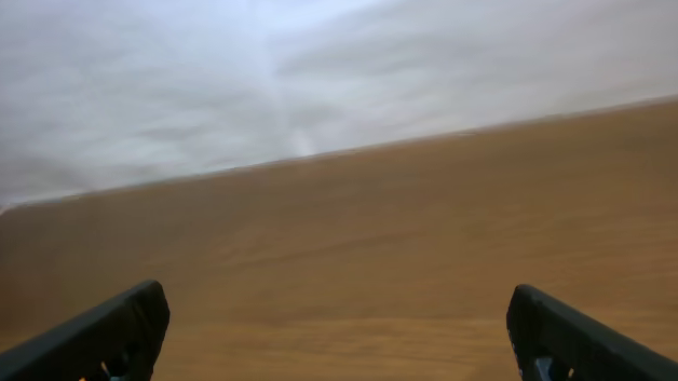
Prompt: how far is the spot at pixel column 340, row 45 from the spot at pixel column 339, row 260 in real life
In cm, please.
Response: 34.8 centimetres.

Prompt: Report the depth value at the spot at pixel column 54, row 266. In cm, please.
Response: 55.2 centimetres.

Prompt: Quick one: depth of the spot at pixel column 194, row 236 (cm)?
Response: 52.4 centimetres.

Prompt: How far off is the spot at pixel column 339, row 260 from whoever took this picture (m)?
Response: 0.399 metres.

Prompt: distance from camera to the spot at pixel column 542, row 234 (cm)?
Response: 35.6 centimetres.

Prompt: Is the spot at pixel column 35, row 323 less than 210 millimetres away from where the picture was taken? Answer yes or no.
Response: No.

